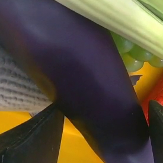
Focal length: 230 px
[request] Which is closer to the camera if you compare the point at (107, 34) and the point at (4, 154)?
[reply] The point at (4, 154).
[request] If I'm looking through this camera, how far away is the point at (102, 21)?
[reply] Roughly 3.8 inches.
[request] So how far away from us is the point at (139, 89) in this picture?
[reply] Roughly 8.2 inches.
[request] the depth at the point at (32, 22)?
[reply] Roughly 3.7 inches.
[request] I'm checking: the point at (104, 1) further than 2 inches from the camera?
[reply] Yes.
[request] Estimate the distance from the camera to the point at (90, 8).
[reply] Roughly 3.5 inches.
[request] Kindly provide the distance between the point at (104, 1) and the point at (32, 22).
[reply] Roughly 1.2 inches.
